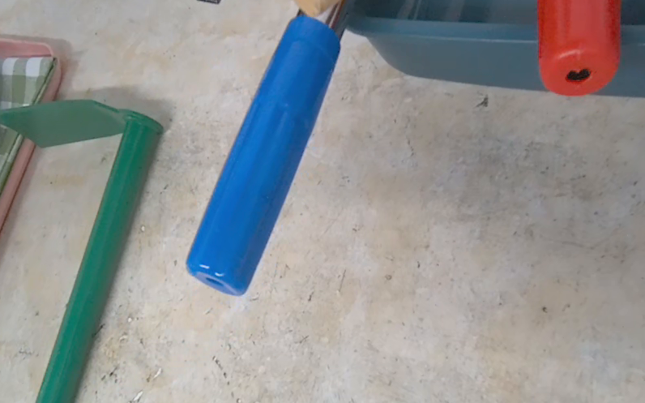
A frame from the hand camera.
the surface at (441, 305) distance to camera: 28 centimeters.
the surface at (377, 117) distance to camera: 33 centimeters.
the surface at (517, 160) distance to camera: 28 centimeters.
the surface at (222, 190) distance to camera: 19 centimeters.
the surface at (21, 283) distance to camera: 45 centimeters.
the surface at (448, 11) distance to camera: 33 centimeters.
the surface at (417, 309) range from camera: 28 centimeters.
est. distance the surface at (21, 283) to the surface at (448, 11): 39 centimeters.
